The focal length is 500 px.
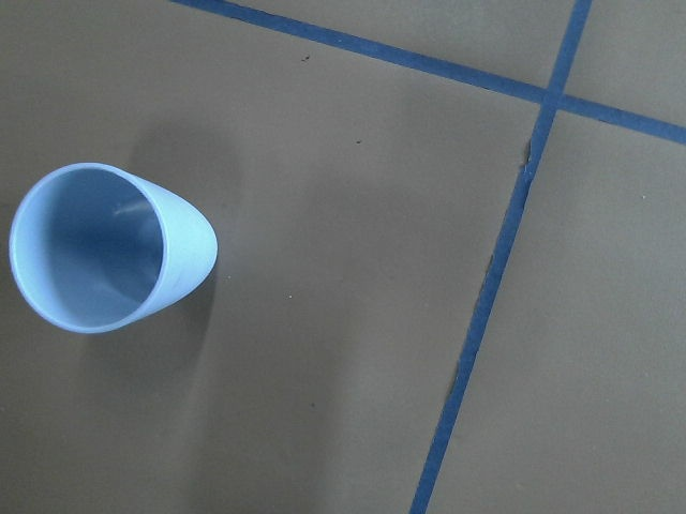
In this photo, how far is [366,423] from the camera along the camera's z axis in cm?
32.5

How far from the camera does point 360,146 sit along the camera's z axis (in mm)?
321

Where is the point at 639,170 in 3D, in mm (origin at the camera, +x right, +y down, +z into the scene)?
(184, -53, 308)

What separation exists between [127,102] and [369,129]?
0.164 meters

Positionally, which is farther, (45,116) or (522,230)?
(45,116)

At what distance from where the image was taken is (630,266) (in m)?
0.310

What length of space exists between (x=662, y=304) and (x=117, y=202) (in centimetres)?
34.0

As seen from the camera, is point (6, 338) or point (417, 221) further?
point (6, 338)

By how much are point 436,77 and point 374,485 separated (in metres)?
0.268

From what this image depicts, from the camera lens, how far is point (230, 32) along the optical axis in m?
0.326

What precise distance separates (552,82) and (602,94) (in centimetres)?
3.2

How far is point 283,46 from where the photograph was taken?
32.3cm

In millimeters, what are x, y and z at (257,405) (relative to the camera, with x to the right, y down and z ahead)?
(-58, 100, 330)

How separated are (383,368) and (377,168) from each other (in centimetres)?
13.0

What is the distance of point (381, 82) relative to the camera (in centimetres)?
31.9

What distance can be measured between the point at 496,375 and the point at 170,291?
0.206 metres

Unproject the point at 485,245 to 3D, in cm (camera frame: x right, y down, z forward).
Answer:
(9.0, -0.6, 31.6)

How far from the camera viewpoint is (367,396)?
32.4 cm

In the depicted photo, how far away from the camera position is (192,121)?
32.9 cm

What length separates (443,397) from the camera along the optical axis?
32.0cm

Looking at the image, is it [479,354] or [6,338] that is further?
[6,338]
